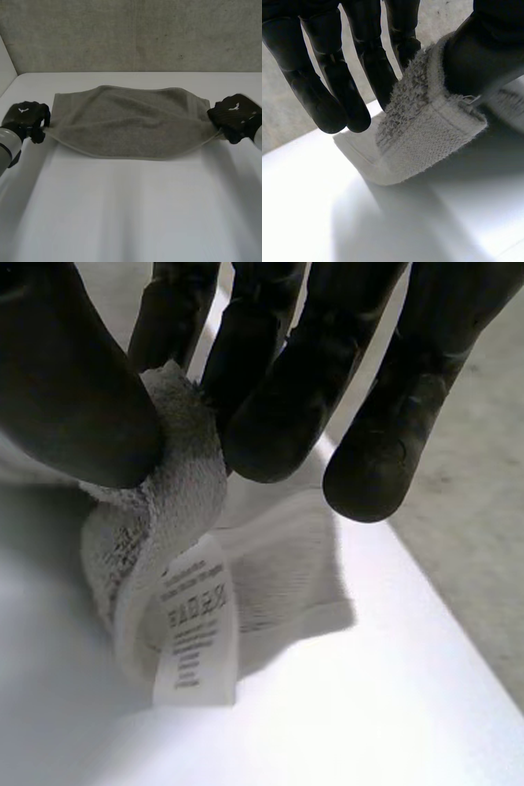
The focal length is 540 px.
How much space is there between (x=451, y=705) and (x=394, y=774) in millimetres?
120

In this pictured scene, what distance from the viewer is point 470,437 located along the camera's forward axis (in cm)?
59.7

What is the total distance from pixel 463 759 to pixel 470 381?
37.0 centimetres

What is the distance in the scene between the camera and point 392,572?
1.895ft

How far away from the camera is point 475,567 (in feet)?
1.990

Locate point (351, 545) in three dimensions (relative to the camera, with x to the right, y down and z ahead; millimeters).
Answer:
(87, 22, 550)

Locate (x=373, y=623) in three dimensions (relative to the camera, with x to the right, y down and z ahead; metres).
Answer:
(0.101, 0.091, 0.513)

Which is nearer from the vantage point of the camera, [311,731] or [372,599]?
[311,731]

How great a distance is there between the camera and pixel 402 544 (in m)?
0.623

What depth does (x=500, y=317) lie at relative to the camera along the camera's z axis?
57.3cm

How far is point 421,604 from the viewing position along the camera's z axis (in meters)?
0.583

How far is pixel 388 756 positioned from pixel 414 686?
0.083 m

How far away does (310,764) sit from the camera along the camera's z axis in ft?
1.271

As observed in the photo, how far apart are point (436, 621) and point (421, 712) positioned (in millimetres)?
119

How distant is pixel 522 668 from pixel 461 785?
16.8cm

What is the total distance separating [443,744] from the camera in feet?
1.600

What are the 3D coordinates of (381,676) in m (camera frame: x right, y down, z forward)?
(0.102, 0.132, 0.483)

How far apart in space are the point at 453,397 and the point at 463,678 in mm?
289

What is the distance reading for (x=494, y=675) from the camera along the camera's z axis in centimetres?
60.2
